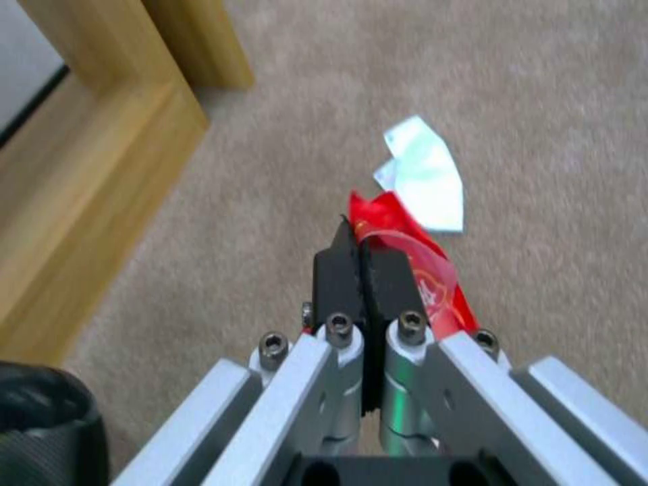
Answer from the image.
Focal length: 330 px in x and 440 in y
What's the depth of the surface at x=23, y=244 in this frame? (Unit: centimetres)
Roughly 46.1 centimetres from the viewpoint.
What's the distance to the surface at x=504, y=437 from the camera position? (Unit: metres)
It's about 0.061 metres away.
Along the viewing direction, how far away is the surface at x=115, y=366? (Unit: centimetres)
I'd estimate 44.2 centimetres.
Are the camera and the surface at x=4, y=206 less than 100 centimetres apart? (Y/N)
Y
